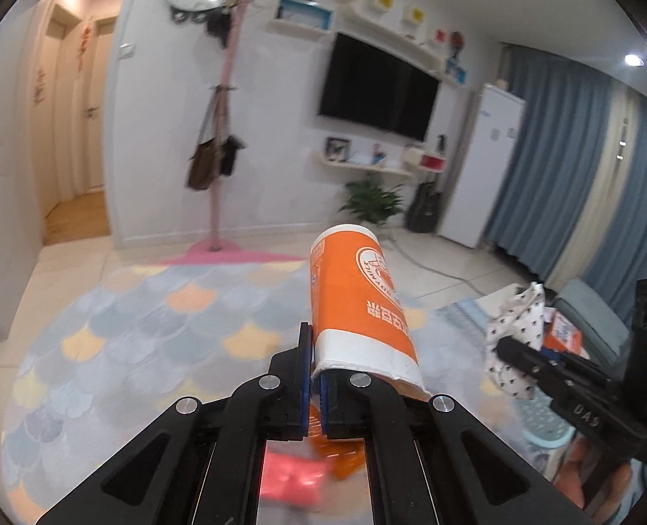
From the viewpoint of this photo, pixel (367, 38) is 133.0cm away.
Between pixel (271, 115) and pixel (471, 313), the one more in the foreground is pixel (471, 313).
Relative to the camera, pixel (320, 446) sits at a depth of 18.1cm.
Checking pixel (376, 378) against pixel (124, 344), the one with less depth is pixel (376, 378).
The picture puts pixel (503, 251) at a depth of 249.6cm.
